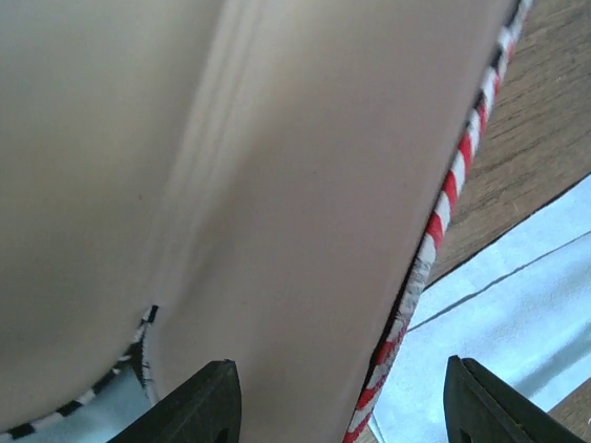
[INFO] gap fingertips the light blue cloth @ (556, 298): 4.0 inches
